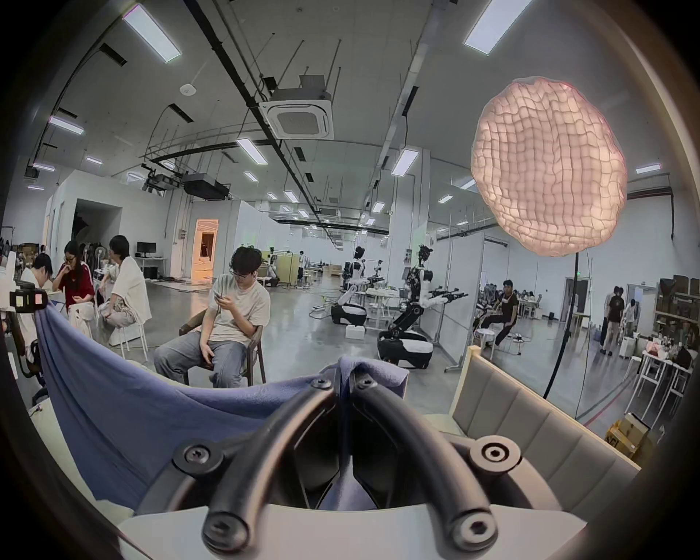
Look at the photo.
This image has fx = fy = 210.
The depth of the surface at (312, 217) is 7.819 metres.
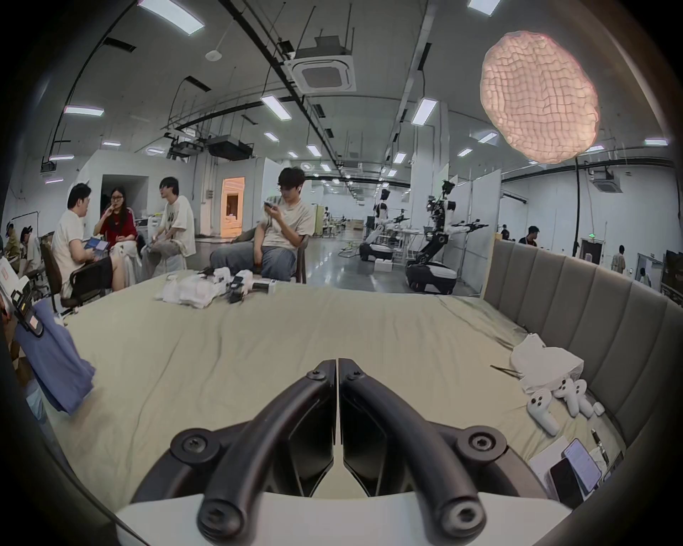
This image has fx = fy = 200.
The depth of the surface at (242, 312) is 0.680 metres.
